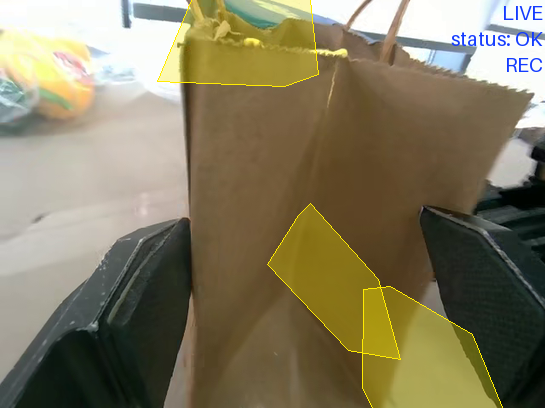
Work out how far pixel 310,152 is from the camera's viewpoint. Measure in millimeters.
120

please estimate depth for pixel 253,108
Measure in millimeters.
79

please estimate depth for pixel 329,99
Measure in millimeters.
115

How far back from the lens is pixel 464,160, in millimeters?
95

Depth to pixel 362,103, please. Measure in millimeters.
108

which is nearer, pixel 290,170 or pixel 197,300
pixel 197,300

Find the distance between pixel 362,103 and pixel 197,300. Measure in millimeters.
79

